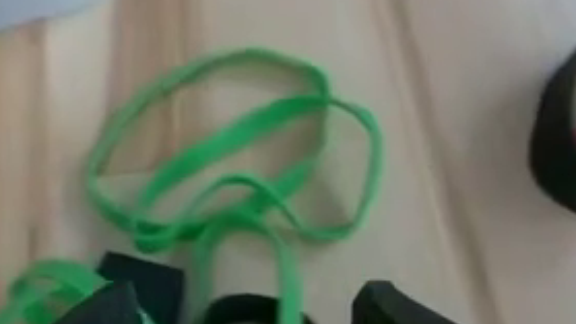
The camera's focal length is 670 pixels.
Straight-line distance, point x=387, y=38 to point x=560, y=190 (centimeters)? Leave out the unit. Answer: 5.9
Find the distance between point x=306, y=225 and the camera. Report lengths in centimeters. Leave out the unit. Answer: 16.6
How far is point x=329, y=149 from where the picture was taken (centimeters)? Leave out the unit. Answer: 17.5
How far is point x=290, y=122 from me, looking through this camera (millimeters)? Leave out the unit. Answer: 176
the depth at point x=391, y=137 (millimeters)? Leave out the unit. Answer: 179
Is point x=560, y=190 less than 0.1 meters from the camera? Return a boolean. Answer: False
